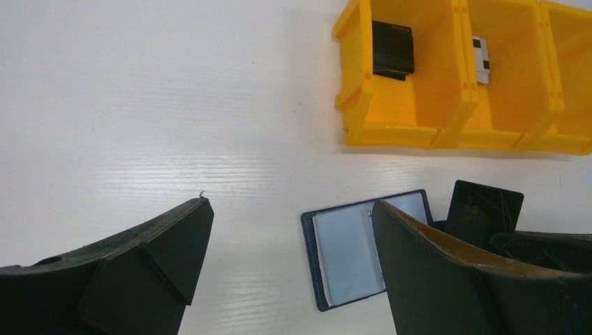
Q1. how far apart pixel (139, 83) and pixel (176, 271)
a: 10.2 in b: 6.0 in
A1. a

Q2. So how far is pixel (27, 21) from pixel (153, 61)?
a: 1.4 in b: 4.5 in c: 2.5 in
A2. b

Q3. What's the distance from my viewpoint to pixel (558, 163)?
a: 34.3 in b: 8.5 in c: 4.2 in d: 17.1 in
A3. d

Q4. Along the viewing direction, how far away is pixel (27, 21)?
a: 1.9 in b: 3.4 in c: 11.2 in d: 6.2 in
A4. c

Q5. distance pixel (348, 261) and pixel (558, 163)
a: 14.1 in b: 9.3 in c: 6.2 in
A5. a

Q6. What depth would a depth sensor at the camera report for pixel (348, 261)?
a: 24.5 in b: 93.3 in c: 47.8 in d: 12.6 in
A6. d

